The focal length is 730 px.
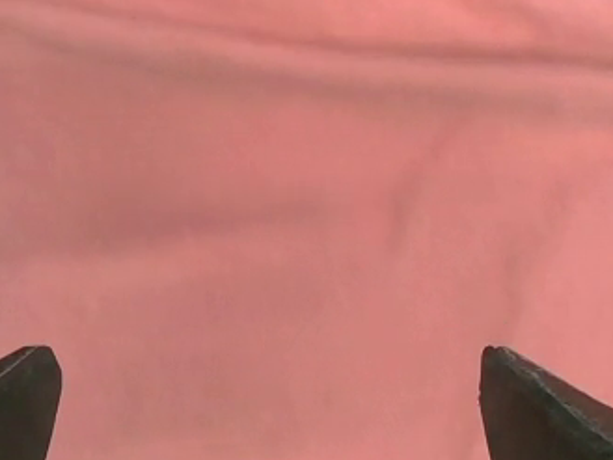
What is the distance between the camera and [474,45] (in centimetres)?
25.7

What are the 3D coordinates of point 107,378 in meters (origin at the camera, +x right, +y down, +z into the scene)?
(-0.068, 0.051, 0.245)

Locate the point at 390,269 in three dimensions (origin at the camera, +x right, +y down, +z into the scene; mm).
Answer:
(30, 14, 263)

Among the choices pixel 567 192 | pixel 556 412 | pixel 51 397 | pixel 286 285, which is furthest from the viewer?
pixel 567 192

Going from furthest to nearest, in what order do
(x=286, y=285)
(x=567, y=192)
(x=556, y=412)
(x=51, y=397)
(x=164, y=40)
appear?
1. (x=567, y=192)
2. (x=286, y=285)
3. (x=164, y=40)
4. (x=51, y=397)
5. (x=556, y=412)

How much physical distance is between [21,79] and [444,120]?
14.2 cm

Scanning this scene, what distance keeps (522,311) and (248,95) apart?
0.435 ft

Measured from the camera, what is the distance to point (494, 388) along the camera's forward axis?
137 millimetres

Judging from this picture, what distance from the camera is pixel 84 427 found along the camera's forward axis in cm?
24.6

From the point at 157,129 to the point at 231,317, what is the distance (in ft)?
0.226

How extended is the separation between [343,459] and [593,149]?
150 millimetres

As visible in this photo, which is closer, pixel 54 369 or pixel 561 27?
pixel 54 369

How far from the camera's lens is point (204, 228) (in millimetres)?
245

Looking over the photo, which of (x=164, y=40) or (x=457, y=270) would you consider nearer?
(x=164, y=40)

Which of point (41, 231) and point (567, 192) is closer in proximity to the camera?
point (41, 231)

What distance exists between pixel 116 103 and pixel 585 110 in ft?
0.556

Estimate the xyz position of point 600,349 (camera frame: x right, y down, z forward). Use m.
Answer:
(0.118, 0.048, 0.290)

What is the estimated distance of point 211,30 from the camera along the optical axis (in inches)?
9.26

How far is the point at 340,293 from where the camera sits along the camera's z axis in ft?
0.853

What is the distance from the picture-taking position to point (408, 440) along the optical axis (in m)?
0.276

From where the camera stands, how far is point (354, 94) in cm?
25.0

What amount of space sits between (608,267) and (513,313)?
0.143ft

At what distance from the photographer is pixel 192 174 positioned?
241mm
